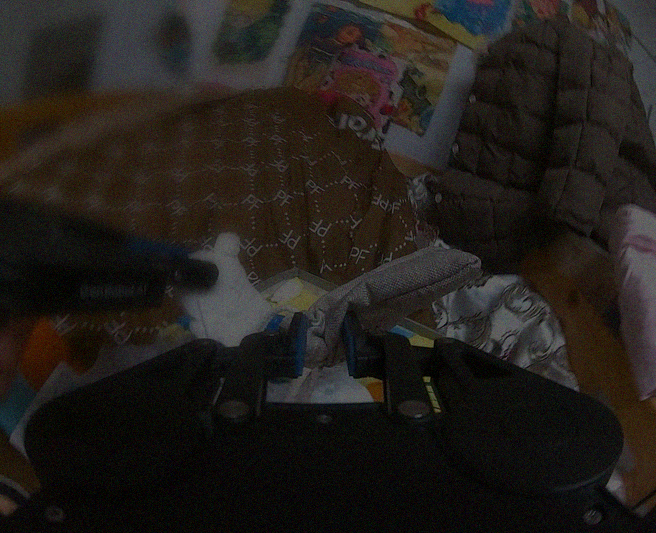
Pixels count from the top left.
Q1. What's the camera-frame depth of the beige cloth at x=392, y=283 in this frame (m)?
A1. About 0.136 m.

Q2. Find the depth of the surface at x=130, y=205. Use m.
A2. About 0.457 m.

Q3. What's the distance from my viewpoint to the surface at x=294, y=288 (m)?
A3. About 0.499 m.

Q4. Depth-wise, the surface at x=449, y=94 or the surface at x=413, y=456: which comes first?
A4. The surface at x=413, y=456.

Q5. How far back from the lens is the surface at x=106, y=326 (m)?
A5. About 0.330 m.

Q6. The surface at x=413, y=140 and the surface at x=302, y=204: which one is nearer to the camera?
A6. The surface at x=302, y=204.

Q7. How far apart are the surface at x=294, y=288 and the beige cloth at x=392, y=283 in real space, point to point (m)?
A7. About 0.375 m.

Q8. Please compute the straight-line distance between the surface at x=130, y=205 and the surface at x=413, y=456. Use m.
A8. About 0.586 m.

